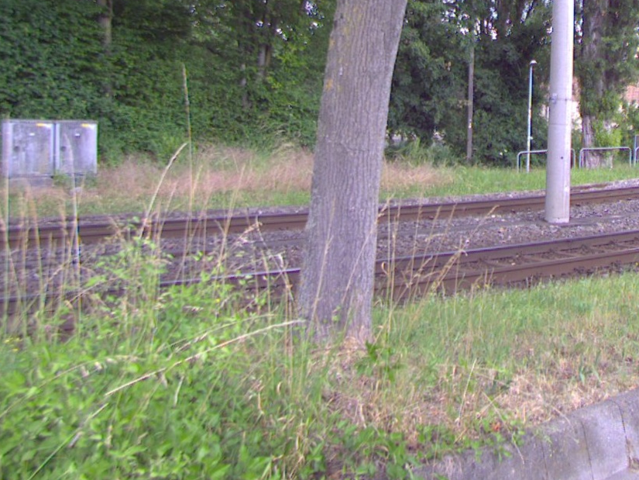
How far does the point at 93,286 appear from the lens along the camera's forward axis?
7.72 metres

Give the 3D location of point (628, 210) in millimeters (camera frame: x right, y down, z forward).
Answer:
(5788, -473, 13746)

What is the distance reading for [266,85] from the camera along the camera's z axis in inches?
788

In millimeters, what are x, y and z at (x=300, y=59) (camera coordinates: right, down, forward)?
(-449, -4414, 19672)

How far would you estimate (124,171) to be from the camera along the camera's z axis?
15014mm

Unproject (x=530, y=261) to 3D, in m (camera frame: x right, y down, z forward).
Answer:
(2.54, 0.27, 9.12)

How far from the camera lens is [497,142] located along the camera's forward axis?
95.6 feet

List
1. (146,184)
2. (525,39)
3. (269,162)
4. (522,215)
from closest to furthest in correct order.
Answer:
1. (522,215)
2. (146,184)
3. (269,162)
4. (525,39)

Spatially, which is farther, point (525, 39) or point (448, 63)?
point (525, 39)

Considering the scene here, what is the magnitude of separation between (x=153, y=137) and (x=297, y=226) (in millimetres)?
8146

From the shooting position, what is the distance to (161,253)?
342 inches

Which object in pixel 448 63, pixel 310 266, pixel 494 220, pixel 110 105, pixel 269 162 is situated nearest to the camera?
pixel 310 266

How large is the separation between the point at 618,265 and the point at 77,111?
1246 centimetres

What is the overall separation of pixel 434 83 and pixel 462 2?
3470 millimetres

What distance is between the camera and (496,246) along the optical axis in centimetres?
943

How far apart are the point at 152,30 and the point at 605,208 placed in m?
11.6

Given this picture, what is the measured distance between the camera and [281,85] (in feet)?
64.4

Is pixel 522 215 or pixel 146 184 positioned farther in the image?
pixel 146 184

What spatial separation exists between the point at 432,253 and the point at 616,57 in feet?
68.8

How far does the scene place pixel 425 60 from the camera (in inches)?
1047

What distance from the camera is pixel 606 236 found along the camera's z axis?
34.9 ft

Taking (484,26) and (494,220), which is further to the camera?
(484,26)

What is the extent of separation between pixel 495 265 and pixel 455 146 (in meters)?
21.8
